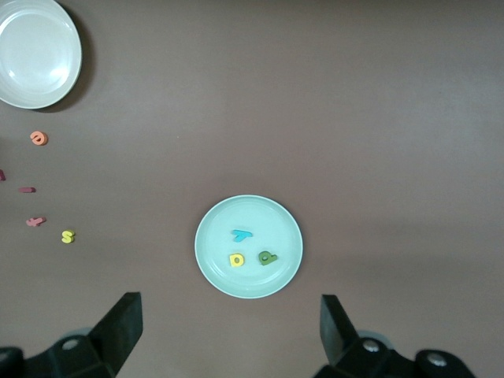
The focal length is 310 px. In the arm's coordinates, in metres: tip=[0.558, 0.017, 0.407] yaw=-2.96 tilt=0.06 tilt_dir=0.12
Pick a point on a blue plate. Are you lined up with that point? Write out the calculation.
Blue plate: at (244, 226)
Going straight down, the gripper lands at: (259, 199)
Gap right in the picture ≈ -0.028 m
Gap up in the picture ≈ -0.055 m
Picture right, in the arm's axes = (cos(yaw), sin(yaw)) = (cos(-2.96), sin(-2.96)) = (-0.984, -0.181)
Picture up, in the arm's axes = (-sin(yaw), cos(yaw)) = (0.181, -0.984)
Move = gap right × picture right + gap up × picture up = -0.028 × (-0.984, -0.181) + (-0.055) × (0.181, -0.984) = (0.018, 0.059) m
Target = tip + move = (0.558, 0.017) + (0.018, 0.059) = (0.576, 0.076) m
Length of the move = √(0.018² + 0.059²) = 0.062 m
Lined up (within 0.02 m)? 0.062 ≥ 0.02, so no
